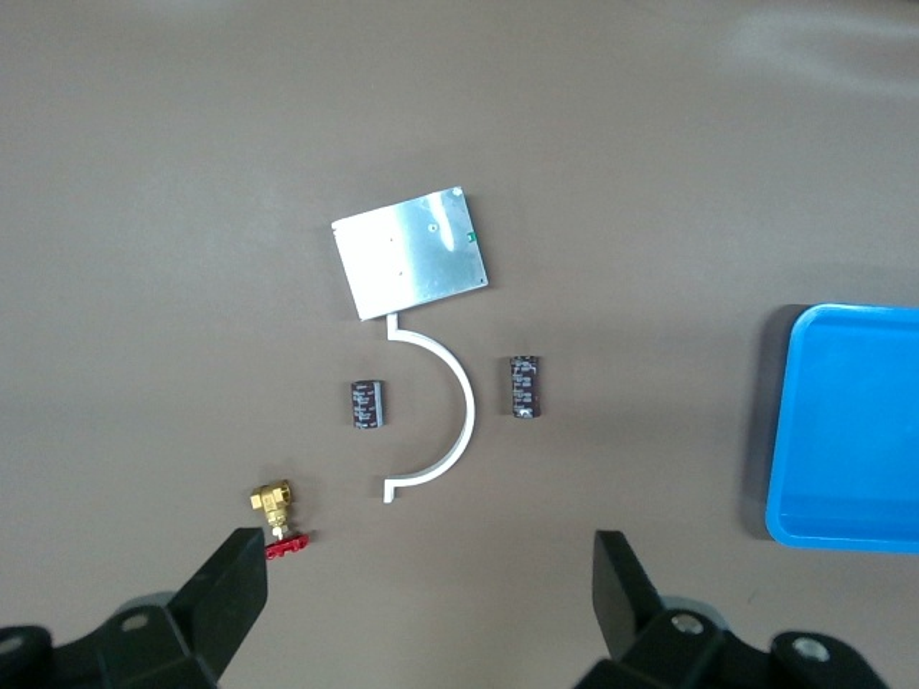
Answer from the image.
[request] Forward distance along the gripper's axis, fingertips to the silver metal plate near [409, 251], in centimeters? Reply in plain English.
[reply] Measured along the approach axis, the fingertips are short of the silver metal plate near [409, 251] by 38.4 centimeters.
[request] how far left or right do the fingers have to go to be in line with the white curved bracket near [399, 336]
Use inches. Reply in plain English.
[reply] The TCP must translate sideways to align with the white curved bracket near [399, 336], by 2.2 inches to the left.
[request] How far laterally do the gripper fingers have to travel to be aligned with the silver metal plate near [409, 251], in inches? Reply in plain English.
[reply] The lateral offset of the silver metal plate near [409, 251] from the gripper fingertips is 1.7 inches to the left.
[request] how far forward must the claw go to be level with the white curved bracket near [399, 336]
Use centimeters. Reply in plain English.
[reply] Moving straight along its axis, the tool tip reaches the level of the white curved bracket near [399, 336] after 40.3 centimeters.
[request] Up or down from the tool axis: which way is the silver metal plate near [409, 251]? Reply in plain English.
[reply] For pointing at the silver metal plate near [409, 251], the required vertical shift in the gripper's frame is up.
